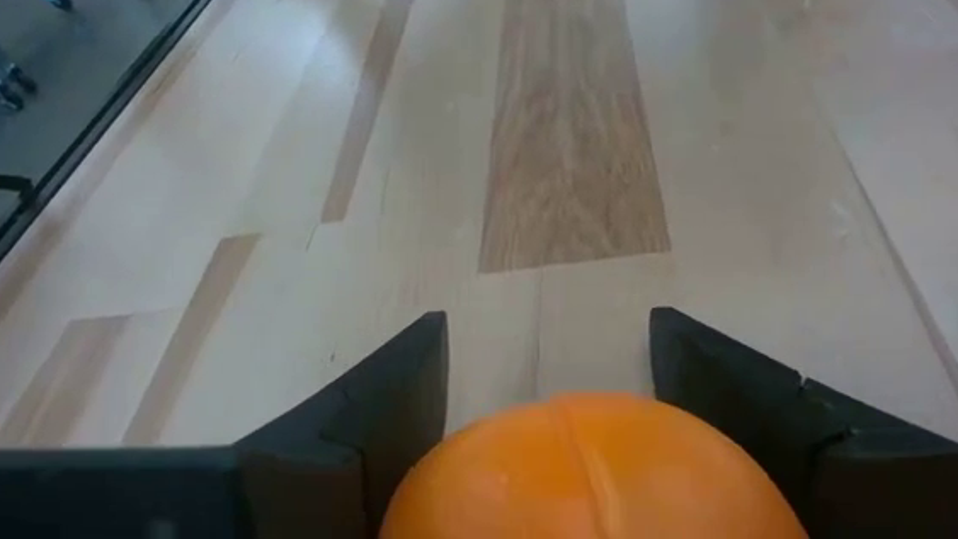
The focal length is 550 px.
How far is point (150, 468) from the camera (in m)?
0.04
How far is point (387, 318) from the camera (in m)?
0.13
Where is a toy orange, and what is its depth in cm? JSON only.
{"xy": [587, 465], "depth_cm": 5.8}
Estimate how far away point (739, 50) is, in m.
0.16
